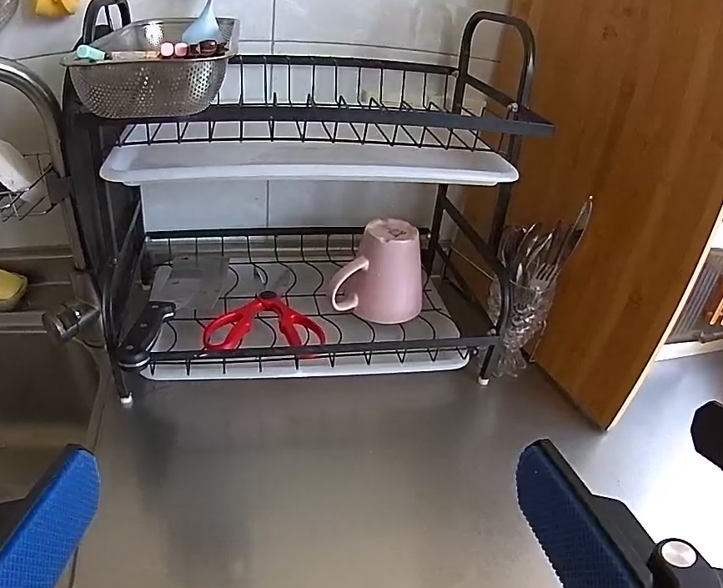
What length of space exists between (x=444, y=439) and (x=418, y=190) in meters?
0.349

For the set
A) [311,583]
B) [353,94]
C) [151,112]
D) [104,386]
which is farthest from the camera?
[353,94]

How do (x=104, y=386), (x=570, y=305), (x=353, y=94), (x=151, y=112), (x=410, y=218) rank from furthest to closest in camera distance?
(x=410, y=218) > (x=353, y=94) > (x=570, y=305) > (x=104, y=386) > (x=151, y=112)

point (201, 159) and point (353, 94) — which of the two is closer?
point (201, 159)

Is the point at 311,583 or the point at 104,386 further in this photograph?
the point at 104,386

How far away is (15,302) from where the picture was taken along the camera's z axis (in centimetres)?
58.6

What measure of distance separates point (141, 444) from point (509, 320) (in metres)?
0.399

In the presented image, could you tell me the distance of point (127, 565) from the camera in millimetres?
342

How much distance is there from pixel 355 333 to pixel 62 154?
37.2 cm

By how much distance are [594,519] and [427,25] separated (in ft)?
2.029

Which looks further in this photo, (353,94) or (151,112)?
(353,94)

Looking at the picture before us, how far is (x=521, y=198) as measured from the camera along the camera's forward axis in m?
0.614

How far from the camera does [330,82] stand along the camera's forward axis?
0.603 m

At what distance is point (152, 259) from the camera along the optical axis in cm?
63.9

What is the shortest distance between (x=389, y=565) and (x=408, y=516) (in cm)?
5.4

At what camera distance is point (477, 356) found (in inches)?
23.79

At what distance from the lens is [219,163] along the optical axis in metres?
0.381

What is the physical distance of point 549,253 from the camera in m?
0.505

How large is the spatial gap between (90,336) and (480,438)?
0.474 metres

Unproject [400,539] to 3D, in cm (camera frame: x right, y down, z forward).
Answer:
(3.7, 20.9, 40.4)

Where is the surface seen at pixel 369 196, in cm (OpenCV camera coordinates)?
(1.1, -13.3, 69.3)

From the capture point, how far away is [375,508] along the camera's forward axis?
0.428 metres

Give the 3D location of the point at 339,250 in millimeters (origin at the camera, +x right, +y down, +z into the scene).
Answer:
(-30, -60, 710)
